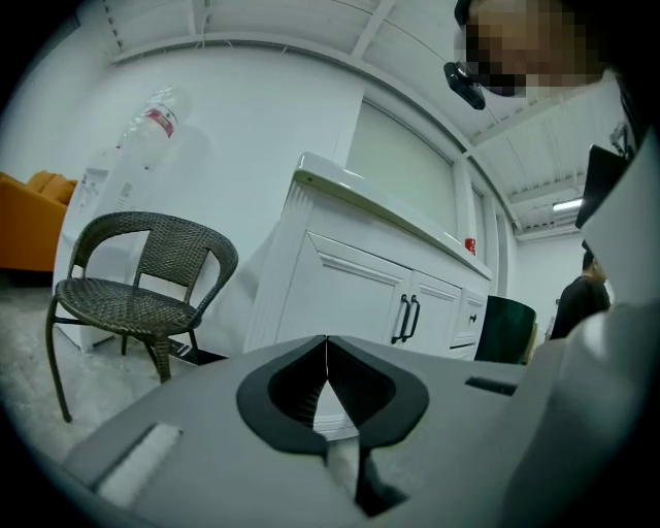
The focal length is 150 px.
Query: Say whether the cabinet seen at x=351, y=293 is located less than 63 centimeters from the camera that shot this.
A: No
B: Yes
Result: B
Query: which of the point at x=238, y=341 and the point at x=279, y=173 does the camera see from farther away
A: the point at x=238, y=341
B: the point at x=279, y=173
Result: B
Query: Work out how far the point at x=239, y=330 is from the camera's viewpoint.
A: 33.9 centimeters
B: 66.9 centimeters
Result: B
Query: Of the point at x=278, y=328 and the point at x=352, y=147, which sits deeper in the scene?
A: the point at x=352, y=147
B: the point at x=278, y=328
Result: A
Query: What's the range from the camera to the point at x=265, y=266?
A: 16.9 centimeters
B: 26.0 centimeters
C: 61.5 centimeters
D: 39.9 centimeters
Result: B
